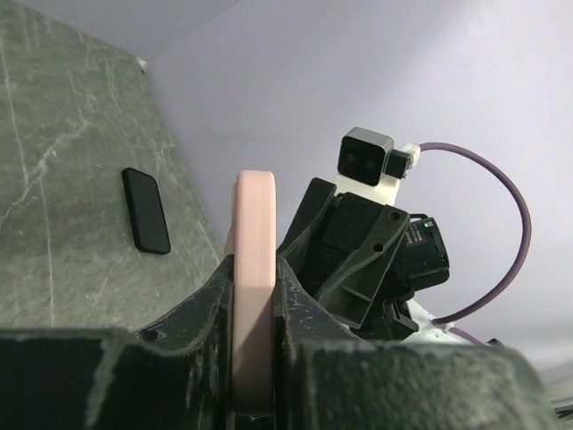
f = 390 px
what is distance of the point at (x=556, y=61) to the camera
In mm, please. 727 mm
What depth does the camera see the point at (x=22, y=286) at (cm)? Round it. 41 cm
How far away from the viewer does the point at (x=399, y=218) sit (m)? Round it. 0.31 m
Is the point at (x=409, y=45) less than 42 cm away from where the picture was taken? No
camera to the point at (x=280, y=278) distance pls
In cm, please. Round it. 11 cm
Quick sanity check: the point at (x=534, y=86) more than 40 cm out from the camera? Yes
